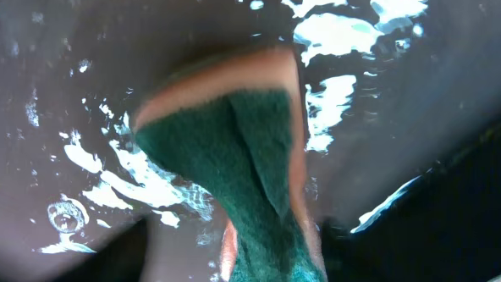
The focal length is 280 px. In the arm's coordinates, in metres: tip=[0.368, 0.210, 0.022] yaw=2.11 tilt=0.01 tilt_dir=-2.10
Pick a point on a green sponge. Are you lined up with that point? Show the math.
Green sponge: pixel (234, 172)
Where the gripper would land: (231, 227)
Gap right in the picture ≈ 0.001 m
Gap up in the picture ≈ 0.023 m
Picture right, in the arm's axes = (cos(yaw), sin(yaw)) = (cos(2.11), sin(2.11)) = (-0.513, 0.858)
Picture up, in the arm's axes = (-sin(yaw), cos(yaw)) = (-0.858, -0.513)
Move = gap right × picture right + gap up × picture up = 0.001 × (-0.513, 0.858) + 0.023 × (-0.858, -0.513) = (-0.020, -0.011) m
Target = tip + move = (0.368, 0.210) + (-0.020, -0.011) = (0.348, 0.199) m
Length of the move = √((-0.020)² + (-0.011)²) = 0.023 m
Lined up (within 0.02 m)? 0.023 ≥ 0.02, so no
